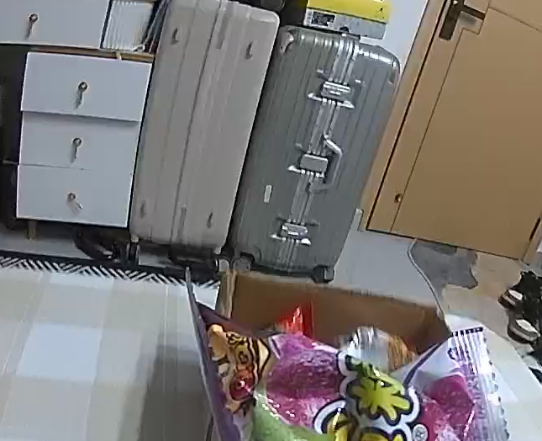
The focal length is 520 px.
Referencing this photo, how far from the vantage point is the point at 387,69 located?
1.564 meters

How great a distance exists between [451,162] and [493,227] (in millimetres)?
539

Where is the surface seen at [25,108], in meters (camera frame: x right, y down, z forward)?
(-0.806, -0.394, 1.537)

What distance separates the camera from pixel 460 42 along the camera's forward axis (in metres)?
2.358

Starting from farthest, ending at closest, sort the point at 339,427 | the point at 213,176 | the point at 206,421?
1. the point at 213,176
2. the point at 206,421
3. the point at 339,427

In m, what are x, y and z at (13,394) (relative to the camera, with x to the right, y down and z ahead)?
(-0.273, 0.160, 0.465)

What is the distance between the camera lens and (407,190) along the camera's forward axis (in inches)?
104.39

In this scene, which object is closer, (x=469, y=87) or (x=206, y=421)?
(x=206, y=421)

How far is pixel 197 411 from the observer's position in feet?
1.662

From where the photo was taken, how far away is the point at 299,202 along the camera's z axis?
5.649 feet

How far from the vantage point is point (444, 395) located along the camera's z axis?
120 millimetres

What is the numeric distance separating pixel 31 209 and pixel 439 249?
1987mm

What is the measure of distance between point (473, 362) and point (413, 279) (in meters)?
2.161

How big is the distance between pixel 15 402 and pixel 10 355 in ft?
0.244

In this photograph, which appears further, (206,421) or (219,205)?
(219,205)

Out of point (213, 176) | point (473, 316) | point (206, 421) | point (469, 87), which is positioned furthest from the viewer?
point (469, 87)

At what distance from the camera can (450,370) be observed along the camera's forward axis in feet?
0.409

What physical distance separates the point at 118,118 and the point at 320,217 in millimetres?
749

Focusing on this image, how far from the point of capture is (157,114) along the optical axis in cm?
158.0

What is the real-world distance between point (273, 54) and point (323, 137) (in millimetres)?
314

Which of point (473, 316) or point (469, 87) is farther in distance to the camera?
point (469, 87)

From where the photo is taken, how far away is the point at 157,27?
1498mm

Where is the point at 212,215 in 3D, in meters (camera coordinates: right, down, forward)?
(-0.196, -0.019, 1.728)
